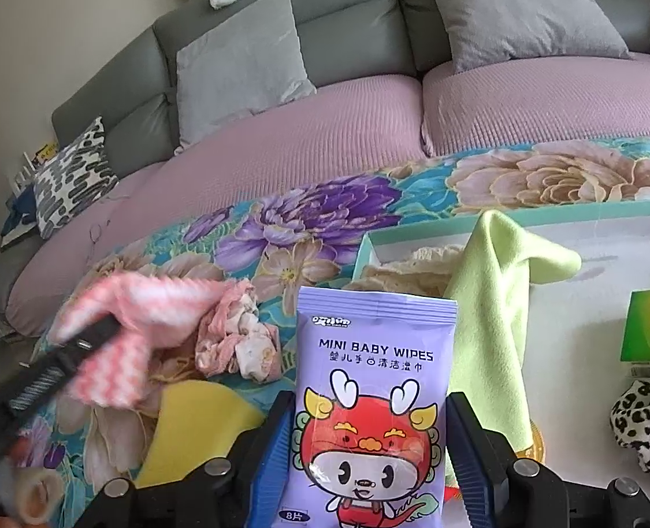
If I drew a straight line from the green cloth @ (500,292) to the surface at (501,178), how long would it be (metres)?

roughly 0.204 m

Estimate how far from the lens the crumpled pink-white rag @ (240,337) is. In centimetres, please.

roughly 23.1 cm

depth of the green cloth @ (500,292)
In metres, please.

roughly 0.127 m

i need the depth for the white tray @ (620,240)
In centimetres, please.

roughly 18.3 cm

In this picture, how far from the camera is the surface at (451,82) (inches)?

roughly 22.4 in

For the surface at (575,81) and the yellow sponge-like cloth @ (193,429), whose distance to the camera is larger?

the surface at (575,81)

